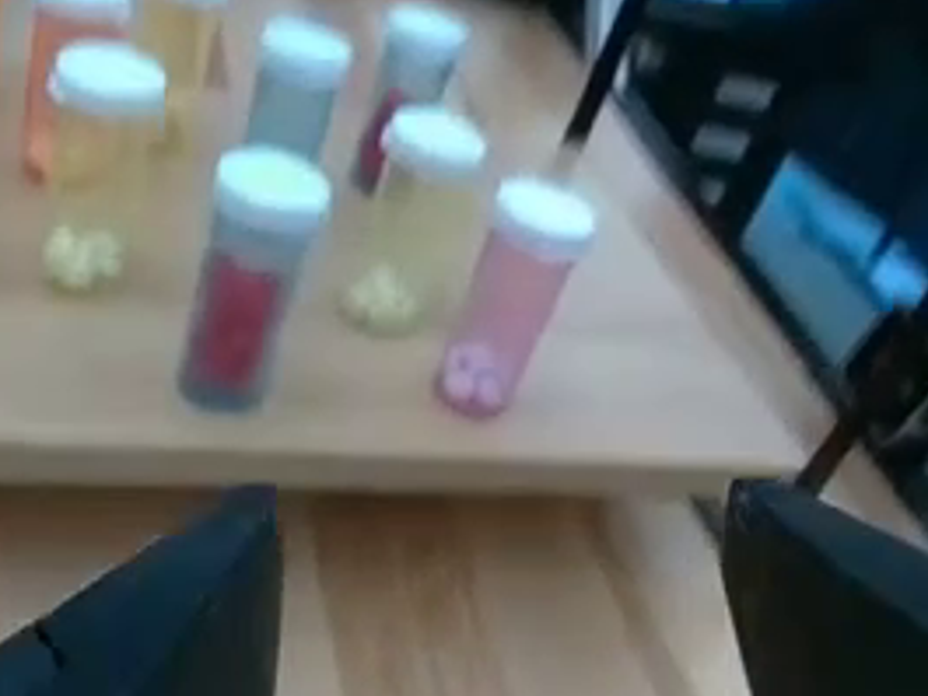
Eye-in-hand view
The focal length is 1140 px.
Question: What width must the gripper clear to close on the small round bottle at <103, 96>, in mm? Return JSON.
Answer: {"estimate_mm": 24}

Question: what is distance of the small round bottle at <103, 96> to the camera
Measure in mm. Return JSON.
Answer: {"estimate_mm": 260}

